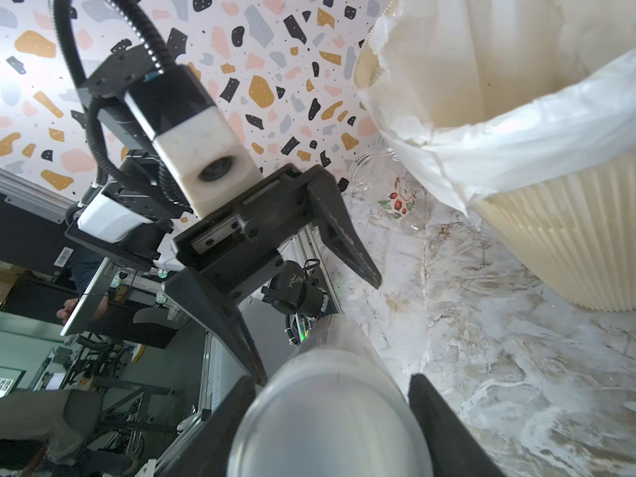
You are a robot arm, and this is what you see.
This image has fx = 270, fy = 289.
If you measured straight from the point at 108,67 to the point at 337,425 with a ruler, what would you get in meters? 0.232
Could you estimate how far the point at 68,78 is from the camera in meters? 0.570
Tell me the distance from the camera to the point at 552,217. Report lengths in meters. 0.148
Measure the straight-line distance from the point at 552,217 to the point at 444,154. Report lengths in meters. 0.085
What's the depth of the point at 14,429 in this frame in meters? 1.834
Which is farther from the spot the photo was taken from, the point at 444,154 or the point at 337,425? point at 444,154
